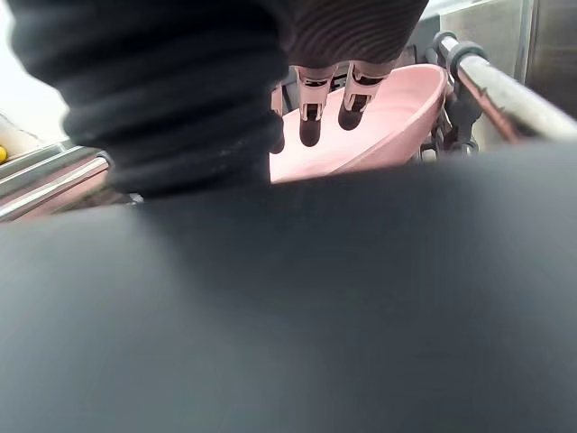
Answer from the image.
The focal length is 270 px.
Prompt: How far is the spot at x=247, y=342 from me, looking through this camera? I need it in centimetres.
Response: It's 4.0 cm away.

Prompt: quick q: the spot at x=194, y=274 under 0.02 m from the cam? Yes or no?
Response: No.

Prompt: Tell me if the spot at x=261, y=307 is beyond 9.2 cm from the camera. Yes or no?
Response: No.

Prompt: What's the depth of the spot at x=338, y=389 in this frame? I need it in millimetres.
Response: It's about 37 mm away.

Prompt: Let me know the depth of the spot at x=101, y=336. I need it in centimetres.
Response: The spot at x=101, y=336 sits about 4.3 cm away.

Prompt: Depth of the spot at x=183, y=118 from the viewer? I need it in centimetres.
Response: 4.8 cm, roughly.

